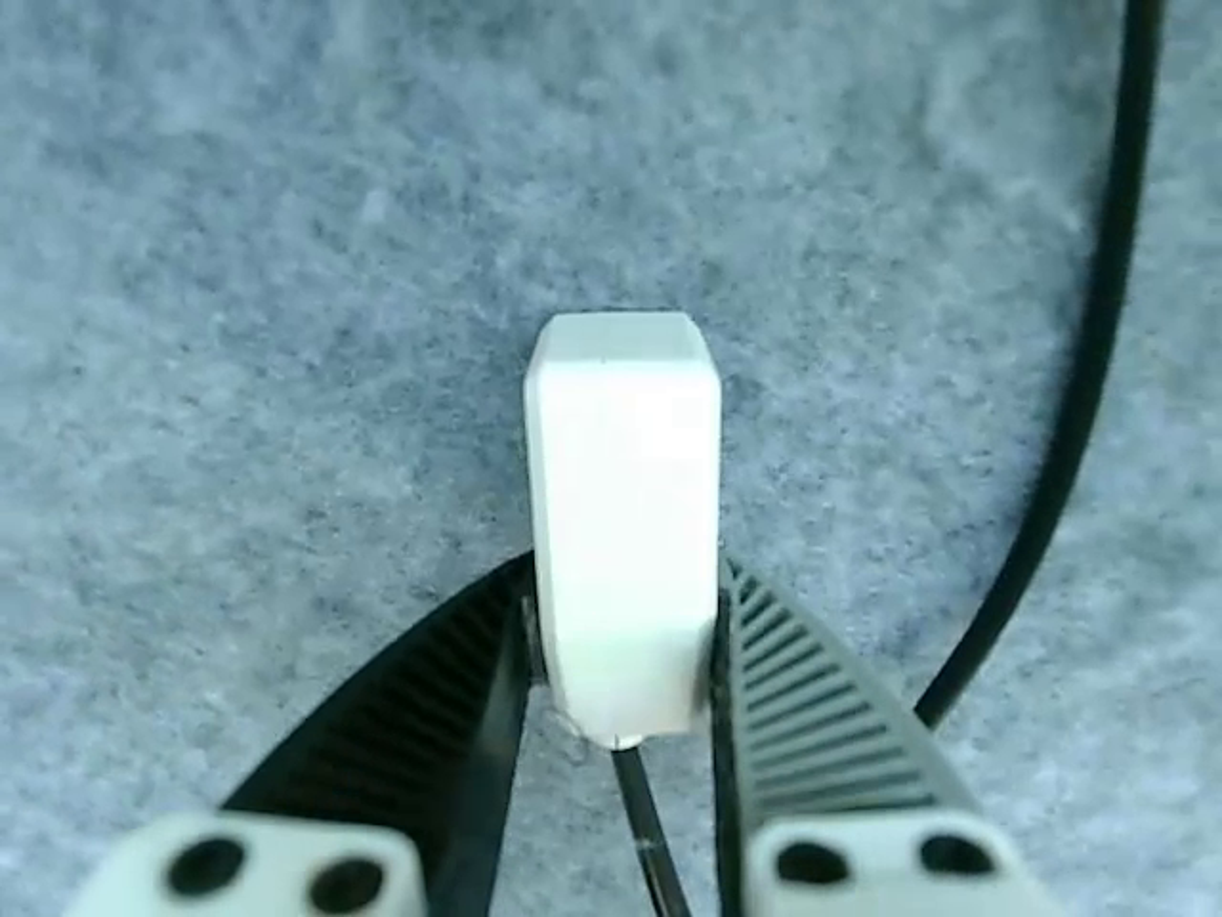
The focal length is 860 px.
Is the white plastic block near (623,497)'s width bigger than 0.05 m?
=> no
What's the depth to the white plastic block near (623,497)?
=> 101 mm
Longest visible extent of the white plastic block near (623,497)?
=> 58 mm
